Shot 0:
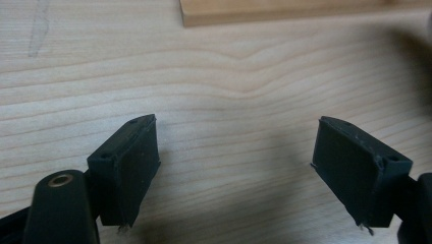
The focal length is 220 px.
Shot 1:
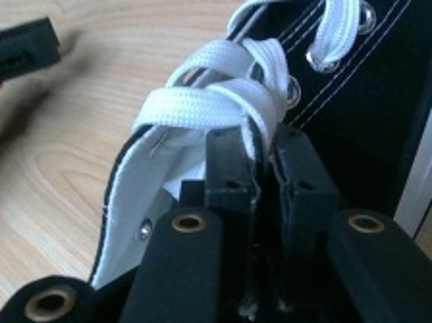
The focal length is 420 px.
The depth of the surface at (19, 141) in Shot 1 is 31 cm.
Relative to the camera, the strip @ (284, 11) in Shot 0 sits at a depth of 15 cm.
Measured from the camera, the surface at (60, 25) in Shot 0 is 14 cm away.
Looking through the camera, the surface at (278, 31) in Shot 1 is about 16 cm away.
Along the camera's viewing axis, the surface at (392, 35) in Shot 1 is 14 cm out.
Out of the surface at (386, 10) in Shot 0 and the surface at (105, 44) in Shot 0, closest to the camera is the surface at (105, 44) in Shot 0.
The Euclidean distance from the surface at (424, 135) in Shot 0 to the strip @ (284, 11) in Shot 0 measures 11 cm.
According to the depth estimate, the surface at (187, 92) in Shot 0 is 12 cm from the camera.
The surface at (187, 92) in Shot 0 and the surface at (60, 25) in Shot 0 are 9 cm apart.
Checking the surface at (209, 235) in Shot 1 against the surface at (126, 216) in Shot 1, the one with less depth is the surface at (209, 235) in Shot 1.
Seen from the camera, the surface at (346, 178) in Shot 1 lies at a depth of 12 cm.
